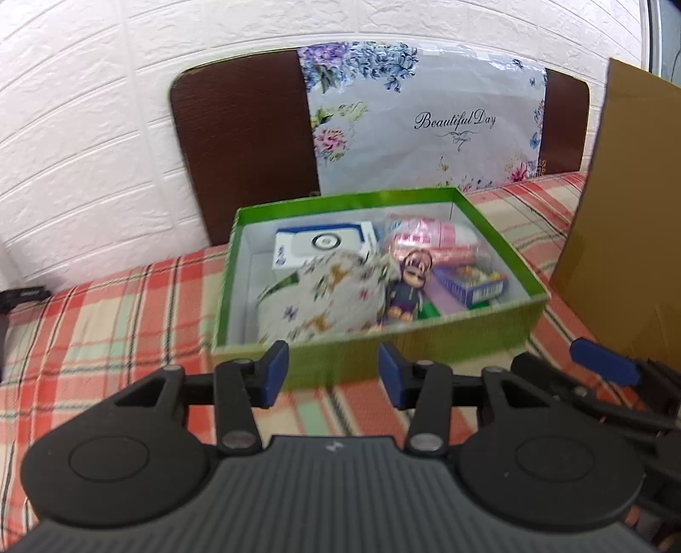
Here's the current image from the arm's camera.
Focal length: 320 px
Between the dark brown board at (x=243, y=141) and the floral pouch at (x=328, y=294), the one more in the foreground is the floral pouch.
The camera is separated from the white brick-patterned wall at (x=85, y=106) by 11 inches.
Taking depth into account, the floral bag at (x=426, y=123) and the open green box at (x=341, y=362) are 15 inches apart.
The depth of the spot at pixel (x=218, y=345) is 8 inches.
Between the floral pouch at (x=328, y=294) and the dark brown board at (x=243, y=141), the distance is 9 inches.
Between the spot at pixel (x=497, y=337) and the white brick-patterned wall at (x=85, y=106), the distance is 21 inches.
